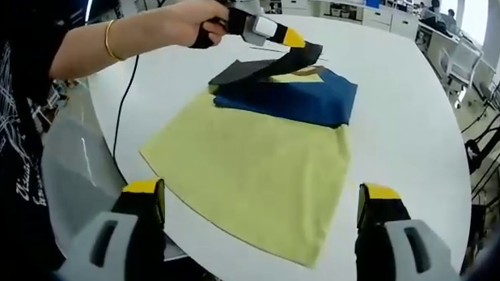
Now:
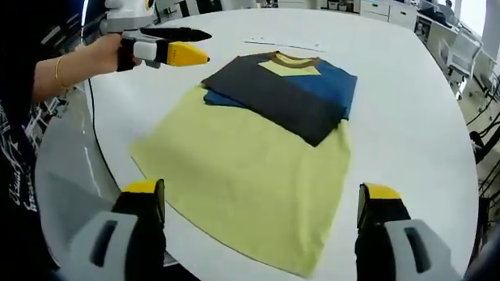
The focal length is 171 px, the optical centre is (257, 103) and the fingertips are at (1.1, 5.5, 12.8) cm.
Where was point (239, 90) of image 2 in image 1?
[246, 94]
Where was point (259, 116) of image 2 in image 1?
[265, 118]
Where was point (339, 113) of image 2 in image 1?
[340, 118]
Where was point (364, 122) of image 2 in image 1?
[364, 127]
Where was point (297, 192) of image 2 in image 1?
[300, 189]
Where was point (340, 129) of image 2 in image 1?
[340, 132]
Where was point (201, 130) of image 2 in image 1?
[211, 131]
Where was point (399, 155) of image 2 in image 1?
[395, 158]
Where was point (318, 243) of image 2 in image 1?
[320, 235]
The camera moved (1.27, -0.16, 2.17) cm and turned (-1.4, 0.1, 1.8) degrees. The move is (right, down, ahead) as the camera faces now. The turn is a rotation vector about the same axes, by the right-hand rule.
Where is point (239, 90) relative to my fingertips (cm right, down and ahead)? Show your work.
Same point in image 1: (246, 94)
Lens distortion: small
Without the rotation = (246, 94) rotated by (1.4, -0.1, -1.8) degrees = (245, 90)
Parallax in x = 245 - 239 = 6 px, too small to triangulate
Depth by eye ≈ 35.5 cm
Right of the camera = (x - centre x) × depth / focal length = (239 - 257) × 35.5 / 171 = -3.7 cm
Down from the camera = (y - centre y) × depth / focal length = (90 - 103) × 35.5 / 171 = -2.7 cm
From the fingertips = (right, down, depth) - fingertips = (-3.7, -2.7, 35.5) - (1.1, 5.5, 12.8) = (-4.8, -8.2, 22.7) cm
Between the fingers? no
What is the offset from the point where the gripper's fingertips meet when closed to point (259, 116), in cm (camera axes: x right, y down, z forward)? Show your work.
Same point in image 1: (265, 118)
Lens distortion: small
Without the rotation = (265, 118) rotated by (1.4, -0.1, -1.8) degrees = (265, 114)
Parallax in x = 265 - 259 = 6 px, too small to triangulate
Depth by eye ≈ 30.0 cm
Right of the camera ≈ 0.2 cm
Down from the camera ≈ 2.2 cm
From the fingertips = (right, down, depth) - fingertips = (0.2, 2.2, 30.0) - (1.1, 5.5, 12.8) = (-0.9, -3.3, 17.2) cm
Between the fingers? no
